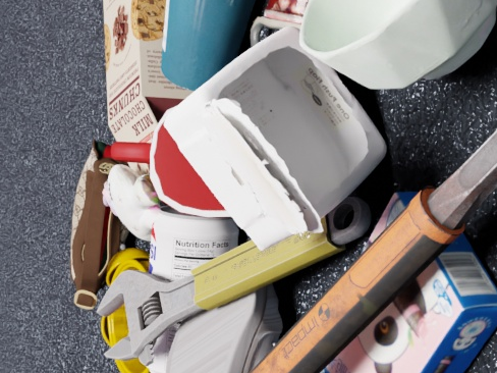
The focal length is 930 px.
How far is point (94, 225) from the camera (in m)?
0.915
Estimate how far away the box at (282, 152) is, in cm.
52.3
